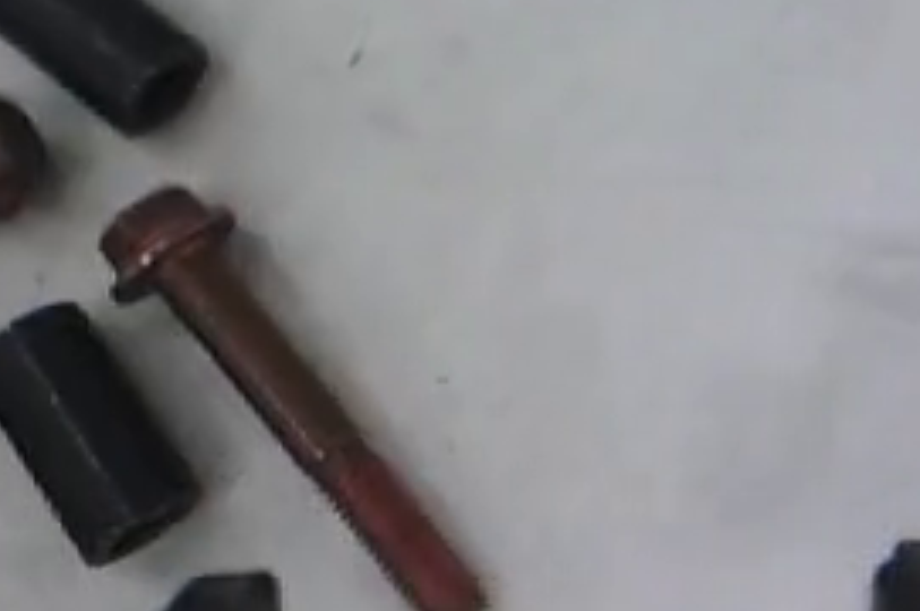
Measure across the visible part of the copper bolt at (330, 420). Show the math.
Real size ≈ 7.0 cm
Edges: (127, 208), (477, 573)
Size in the image = √((477 − 127)² + (573 − 208)²) = 506 px
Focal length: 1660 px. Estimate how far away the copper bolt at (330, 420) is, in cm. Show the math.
Depth = focal length × real size / size in the image = 1660 × 7.0 / 506 = 23.0 cm
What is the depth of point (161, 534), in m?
0.23
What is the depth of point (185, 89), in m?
0.25
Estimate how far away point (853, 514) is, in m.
0.23
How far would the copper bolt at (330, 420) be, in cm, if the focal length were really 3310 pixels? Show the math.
Depth = focal length × real size / size in the image = 3310 × 7.0 / 506 = 45.8 cm
